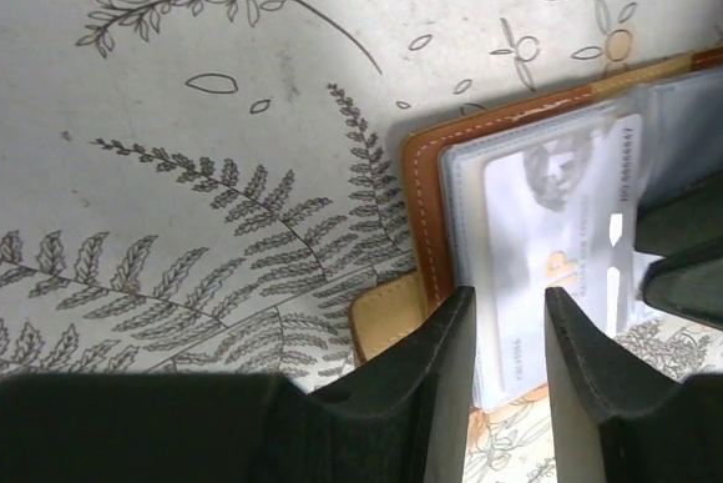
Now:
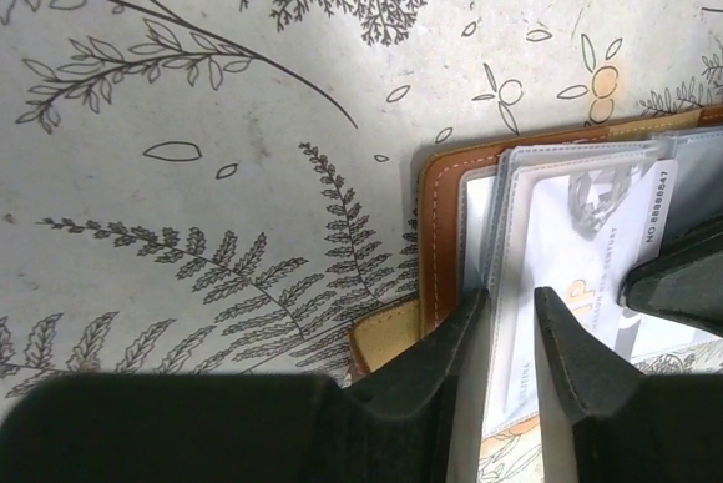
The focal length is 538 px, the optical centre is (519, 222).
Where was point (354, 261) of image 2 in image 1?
[375, 206]
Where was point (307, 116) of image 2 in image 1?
[335, 58]
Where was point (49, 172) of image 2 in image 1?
[102, 95]
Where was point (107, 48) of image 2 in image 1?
out of view
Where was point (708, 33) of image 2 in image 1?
[721, 2]
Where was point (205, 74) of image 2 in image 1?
[243, 10]
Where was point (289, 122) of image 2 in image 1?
[318, 63]
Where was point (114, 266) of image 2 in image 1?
[155, 190]
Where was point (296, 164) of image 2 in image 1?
[323, 104]
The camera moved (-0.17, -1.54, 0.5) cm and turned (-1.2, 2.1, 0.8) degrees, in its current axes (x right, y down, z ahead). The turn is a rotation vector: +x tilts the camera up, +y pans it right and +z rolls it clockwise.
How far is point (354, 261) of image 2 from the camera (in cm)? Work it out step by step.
Match in image 1: (375, 206)
Lens distortion: small
Corrected for the turn = (375, 206) rotated by (1.2, -2.1, -0.8) degrees = (353, 197)
Disparity in y = 197 - 261 = -64 px
Pixels from centre = 197 - 222 = -25 px
Depth = (focal length * move down - pixels from centre * move ahead) / disparity = (538 * (-1.54) - (-25) * 0.5) / (-64) = (-828.52 - (-12.5)) / (-64) = -816.02 / (-64) = 12.8 cm
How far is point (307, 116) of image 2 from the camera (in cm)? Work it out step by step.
Match in image 1: (335, 58)
Lens distortion: small
Corrected for the turn = (335, 58) rotated by (1.2, -2.1, -0.8) degrees = (309, 46)
Disparity in y = 46 - 116 = -70 px
Pixels from centre = 46 - 222 = -176 px
Depth = (focal length * move down - pixels from centre * move ahead) / disparity = (538 * (-1.54) - (-176) * 0.5) / (-70) = (-828.52 - (-88)) / (-70) = -740.52 / (-70) = 10.6 cm
